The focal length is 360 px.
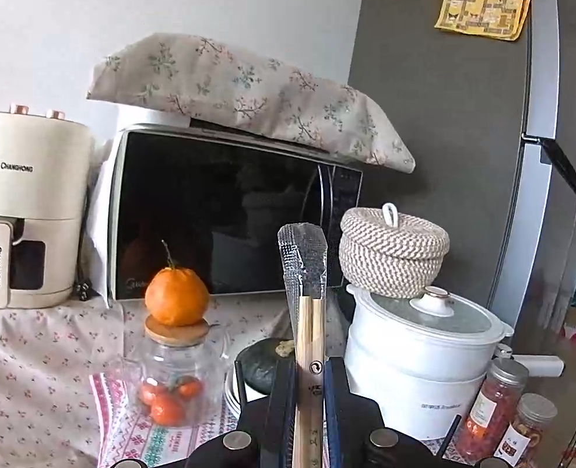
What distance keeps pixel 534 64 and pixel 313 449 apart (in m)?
0.80

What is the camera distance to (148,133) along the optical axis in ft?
1.49

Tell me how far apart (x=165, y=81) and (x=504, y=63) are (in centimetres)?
66.9

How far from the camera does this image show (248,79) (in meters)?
0.50

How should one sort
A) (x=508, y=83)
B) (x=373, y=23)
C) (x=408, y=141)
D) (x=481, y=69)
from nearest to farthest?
(x=508, y=83)
(x=481, y=69)
(x=408, y=141)
(x=373, y=23)

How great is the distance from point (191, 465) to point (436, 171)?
80.8 cm

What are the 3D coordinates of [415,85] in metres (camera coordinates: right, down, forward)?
(0.313, -0.384, 0.809)

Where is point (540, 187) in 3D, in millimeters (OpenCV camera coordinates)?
(479, -104, 558)

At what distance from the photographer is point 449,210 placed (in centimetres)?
73.0

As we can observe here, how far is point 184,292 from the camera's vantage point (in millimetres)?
412

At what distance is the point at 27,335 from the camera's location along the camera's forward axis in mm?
430

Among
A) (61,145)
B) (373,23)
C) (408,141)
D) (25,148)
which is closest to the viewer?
(25,148)

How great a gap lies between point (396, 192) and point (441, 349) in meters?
0.53

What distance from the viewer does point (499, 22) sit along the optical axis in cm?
59.7

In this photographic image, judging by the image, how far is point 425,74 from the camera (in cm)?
78.5

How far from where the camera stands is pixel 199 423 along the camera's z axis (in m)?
0.41

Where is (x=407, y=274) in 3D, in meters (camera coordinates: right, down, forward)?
(0.168, 0.055, 0.481)

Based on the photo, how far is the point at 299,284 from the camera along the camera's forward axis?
0.13m

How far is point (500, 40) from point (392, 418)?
0.79 metres

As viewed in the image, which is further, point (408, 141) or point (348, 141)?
point (408, 141)

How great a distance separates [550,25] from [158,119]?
77.8cm

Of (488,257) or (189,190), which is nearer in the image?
(189,190)

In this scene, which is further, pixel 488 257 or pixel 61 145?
pixel 488 257
